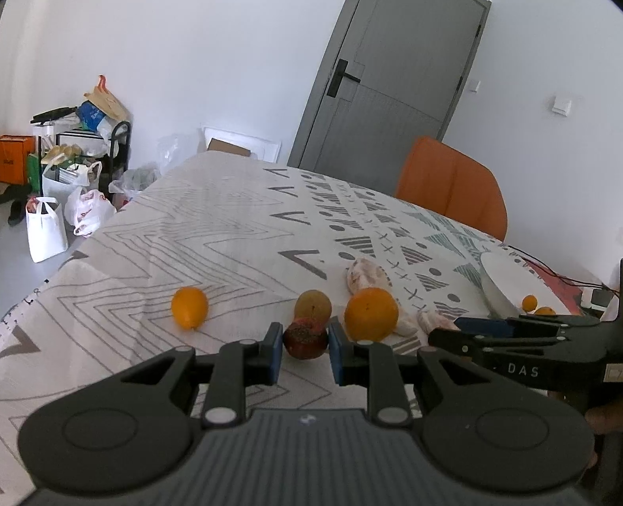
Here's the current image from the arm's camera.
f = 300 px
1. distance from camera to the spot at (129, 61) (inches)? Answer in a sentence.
It's roughly 47.1 inches from the lens.
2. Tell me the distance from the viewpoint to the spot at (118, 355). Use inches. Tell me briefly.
4.9 inches.
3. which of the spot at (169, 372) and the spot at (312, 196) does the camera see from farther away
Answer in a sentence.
The more distant is the spot at (312, 196).
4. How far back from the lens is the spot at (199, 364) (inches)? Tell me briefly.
Roughly 3.5 inches from the viewpoint.
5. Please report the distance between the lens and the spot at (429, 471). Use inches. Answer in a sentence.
The spot at (429, 471) sits about 1.6 inches away.
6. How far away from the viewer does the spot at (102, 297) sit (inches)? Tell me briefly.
About 5.9 inches.
